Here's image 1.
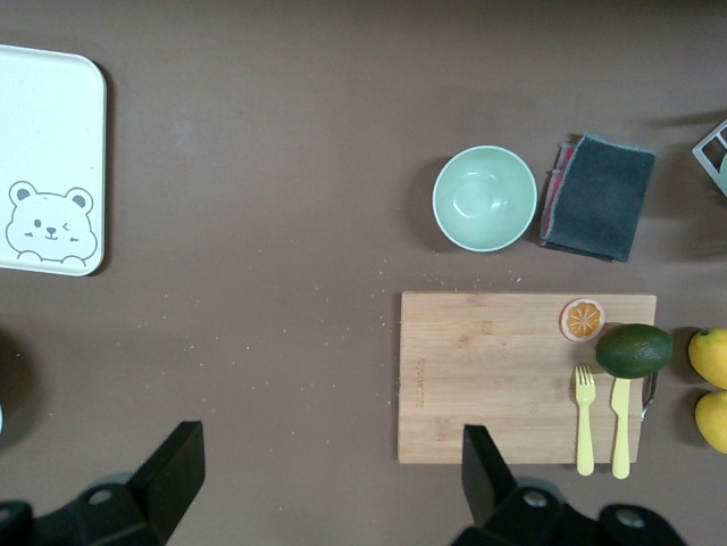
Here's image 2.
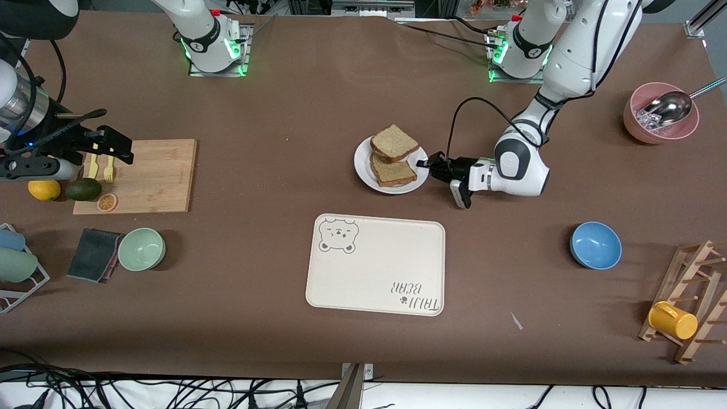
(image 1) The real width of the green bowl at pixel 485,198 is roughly 11.9 cm.
